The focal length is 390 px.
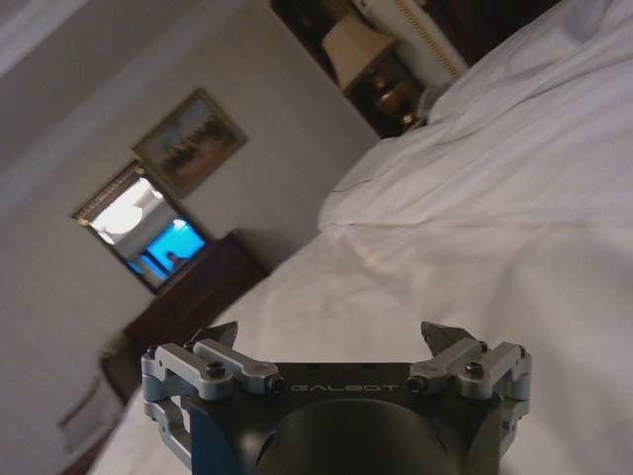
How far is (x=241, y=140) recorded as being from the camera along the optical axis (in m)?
3.483

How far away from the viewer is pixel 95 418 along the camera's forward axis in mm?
3434

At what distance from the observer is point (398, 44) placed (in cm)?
224.3

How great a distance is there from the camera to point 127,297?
11.374 feet

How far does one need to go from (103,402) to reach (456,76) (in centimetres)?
347.4

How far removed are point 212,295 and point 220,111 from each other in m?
1.630

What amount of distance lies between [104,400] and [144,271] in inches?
42.61

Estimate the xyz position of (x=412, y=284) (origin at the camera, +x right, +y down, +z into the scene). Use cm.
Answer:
(14.4, 6.2, 54.9)

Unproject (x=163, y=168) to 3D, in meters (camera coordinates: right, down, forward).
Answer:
(-1.305, -0.636, 3.419)

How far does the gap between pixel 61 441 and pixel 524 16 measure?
4.544m

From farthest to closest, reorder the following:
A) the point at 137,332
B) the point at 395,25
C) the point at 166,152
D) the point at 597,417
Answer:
the point at 166,152
the point at 137,332
the point at 395,25
the point at 597,417

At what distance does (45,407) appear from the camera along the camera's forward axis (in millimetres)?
3447

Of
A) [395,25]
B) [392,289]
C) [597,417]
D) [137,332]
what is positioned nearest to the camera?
[597,417]

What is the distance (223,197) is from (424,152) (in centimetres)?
295.4

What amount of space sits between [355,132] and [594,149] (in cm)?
338.6

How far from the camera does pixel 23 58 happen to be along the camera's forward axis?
2.381 metres

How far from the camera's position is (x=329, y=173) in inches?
141.77

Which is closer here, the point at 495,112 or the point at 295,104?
the point at 495,112

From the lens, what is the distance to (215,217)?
351.2cm

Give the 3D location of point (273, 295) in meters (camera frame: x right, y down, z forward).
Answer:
(-0.106, 0.153, 1.086)

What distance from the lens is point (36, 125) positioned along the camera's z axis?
2967 mm

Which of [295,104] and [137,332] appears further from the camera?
[295,104]

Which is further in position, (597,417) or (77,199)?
(77,199)
